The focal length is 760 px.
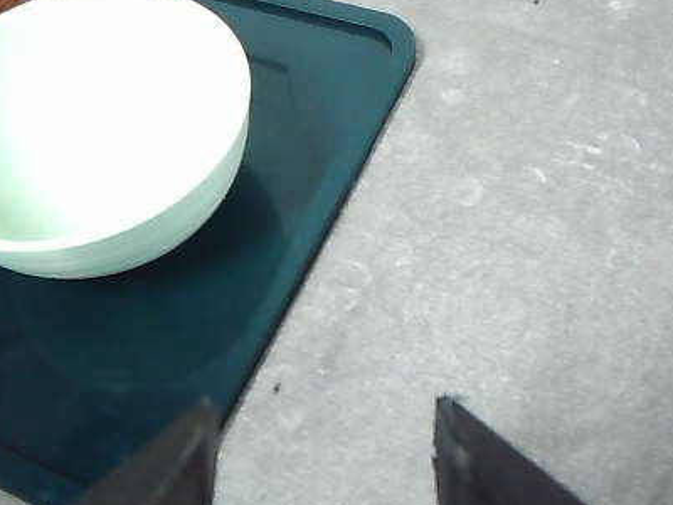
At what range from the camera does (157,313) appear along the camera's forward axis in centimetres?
30.0

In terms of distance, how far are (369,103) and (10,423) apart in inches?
7.90

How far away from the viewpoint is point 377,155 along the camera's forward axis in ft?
1.118

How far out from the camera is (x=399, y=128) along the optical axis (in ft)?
1.142

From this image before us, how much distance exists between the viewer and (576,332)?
28.8 centimetres

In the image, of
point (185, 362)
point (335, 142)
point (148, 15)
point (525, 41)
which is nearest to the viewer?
point (185, 362)

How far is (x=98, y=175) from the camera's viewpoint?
32.9cm

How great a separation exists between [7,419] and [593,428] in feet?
0.690

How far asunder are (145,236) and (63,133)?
97 millimetres

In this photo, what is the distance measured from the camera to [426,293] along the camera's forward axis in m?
0.301

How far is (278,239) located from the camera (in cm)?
31.5

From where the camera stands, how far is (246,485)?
265mm

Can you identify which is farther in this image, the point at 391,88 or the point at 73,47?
the point at 391,88

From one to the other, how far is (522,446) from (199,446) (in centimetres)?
18.4

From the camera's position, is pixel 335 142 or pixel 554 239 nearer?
pixel 554 239

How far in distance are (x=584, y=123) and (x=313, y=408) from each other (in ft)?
0.583

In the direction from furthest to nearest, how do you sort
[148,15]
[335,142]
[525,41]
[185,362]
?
[525,41] > [335,142] > [148,15] > [185,362]

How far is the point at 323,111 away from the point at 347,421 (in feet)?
0.487

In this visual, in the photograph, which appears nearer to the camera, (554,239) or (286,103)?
(554,239)

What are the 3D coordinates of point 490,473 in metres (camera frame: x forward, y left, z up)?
(0.098, -0.020, -0.028)

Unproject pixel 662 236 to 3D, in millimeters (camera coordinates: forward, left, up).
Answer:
(308, -130, 6)

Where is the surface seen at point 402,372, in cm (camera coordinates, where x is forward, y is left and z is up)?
(28.4, -2.5, -4.5)

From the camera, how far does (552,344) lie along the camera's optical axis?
28.6 cm
